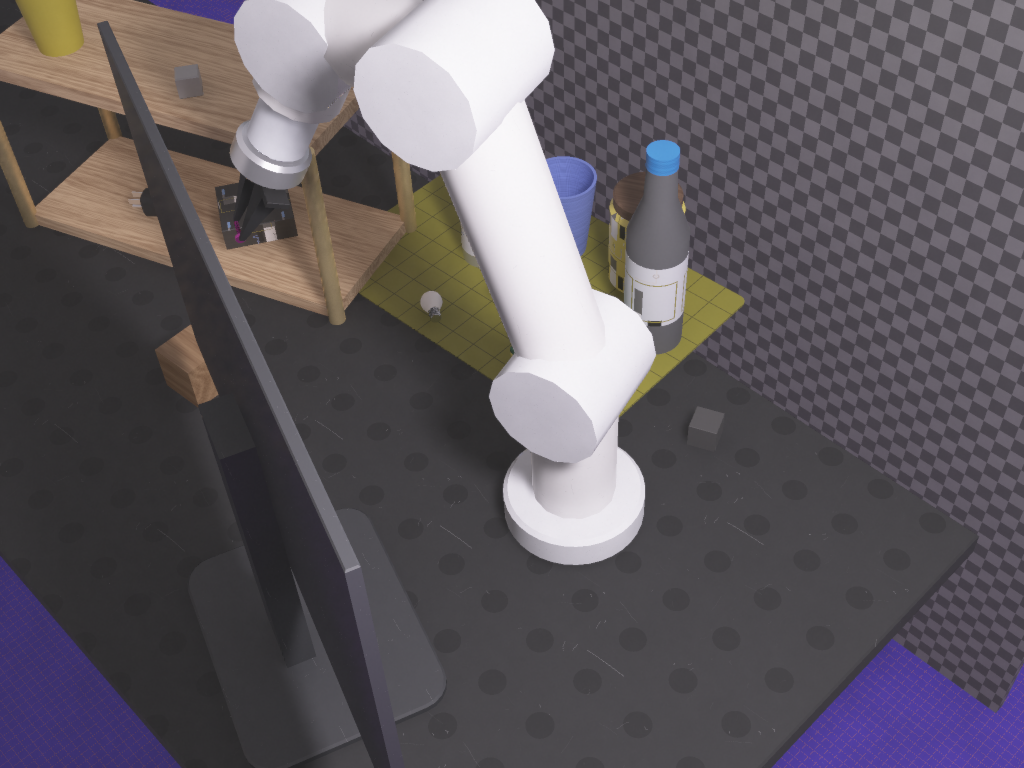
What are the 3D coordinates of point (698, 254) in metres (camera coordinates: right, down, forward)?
(0.261, -0.181, 1.780)

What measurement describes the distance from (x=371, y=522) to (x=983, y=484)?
2.820 ft

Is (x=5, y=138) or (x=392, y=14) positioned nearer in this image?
(x=392, y=14)

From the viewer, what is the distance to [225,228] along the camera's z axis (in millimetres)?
1377

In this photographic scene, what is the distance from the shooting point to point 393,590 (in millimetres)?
1093

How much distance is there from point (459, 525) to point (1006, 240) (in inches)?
27.00

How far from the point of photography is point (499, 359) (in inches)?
50.65

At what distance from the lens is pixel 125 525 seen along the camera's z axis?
1164mm

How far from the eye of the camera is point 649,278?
1.208 m

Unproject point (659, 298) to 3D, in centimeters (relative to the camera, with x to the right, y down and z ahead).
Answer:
(14.2, -8.2, 122.5)

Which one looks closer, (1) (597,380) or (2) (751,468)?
(1) (597,380)

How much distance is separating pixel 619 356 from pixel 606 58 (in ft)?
2.672

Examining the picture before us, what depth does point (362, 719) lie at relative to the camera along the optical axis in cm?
81.4

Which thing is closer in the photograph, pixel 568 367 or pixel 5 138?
pixel 568 367

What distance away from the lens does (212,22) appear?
1334 millimetres

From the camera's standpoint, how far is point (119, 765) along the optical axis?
6.067 ft

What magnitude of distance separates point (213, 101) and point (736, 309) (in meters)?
0.566
